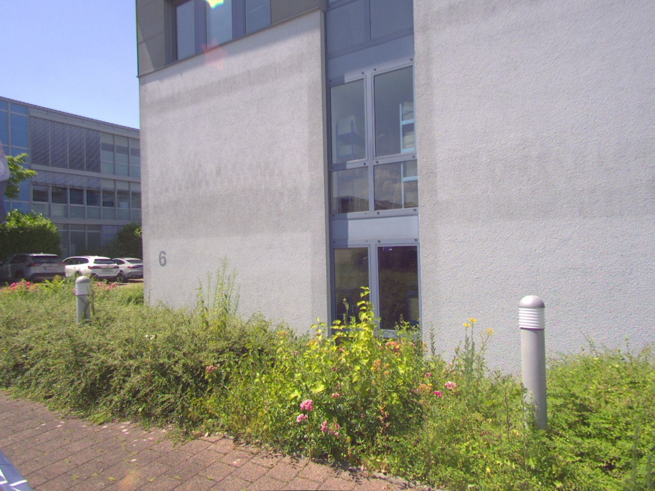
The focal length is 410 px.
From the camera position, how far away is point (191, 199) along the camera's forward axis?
9.97 meters

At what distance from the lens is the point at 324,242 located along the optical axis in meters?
8.18

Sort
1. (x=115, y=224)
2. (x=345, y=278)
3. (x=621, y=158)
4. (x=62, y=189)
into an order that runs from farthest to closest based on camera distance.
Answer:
(x=115, y=224) > (x=62, y=189) > (x=345, y=278) > (x=621, y=158)

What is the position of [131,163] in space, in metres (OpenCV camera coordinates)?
(-16.43, -6.72, 33.48)

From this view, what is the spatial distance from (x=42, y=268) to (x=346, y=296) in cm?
1690

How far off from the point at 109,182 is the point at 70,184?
11.0 ft

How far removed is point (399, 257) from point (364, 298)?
1484 millimetres

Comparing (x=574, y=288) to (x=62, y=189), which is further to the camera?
(x=62, y=189)

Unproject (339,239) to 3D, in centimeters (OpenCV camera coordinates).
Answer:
(24, -12, 818)

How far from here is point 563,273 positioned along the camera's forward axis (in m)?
6.20

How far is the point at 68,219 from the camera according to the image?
29.4 meters

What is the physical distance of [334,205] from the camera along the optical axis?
27.9 feet

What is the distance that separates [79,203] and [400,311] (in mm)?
34433

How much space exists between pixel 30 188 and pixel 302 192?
2781 centimetres

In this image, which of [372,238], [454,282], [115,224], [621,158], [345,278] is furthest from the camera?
[115,224]

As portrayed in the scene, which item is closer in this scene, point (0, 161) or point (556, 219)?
point (556, 219)

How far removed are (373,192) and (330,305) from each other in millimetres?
2339

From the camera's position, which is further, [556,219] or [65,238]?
[65,238]

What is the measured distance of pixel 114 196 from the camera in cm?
3707

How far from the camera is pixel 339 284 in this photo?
8614mm

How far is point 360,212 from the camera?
795cm

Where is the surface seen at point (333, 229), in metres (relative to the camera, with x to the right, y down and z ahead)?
(0.11, -0.31, 8.26)

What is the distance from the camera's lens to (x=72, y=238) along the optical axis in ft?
97.2
